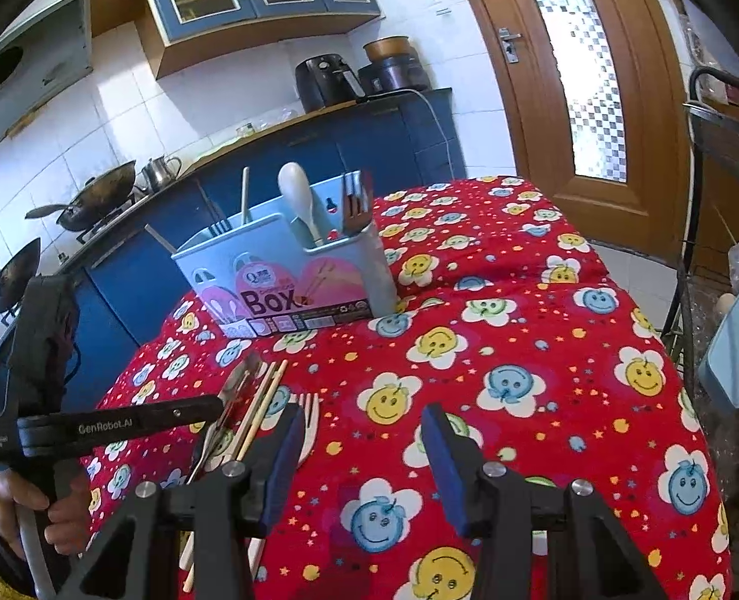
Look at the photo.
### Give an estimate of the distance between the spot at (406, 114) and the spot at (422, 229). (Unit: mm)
~1047 millimeters.

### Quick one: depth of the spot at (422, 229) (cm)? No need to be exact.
~36 centimeters.

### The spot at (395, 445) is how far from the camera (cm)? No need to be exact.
~15 centimeters.

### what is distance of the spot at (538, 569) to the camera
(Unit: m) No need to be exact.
~0.08 meters.

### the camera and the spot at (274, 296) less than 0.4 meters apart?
Yes.

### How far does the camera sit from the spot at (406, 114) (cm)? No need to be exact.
~113 centimeters.

